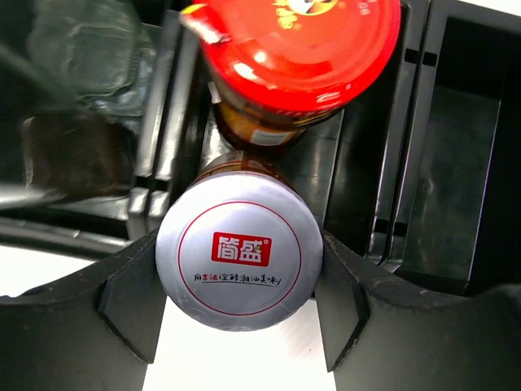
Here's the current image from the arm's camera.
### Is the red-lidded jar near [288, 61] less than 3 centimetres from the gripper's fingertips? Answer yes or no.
no

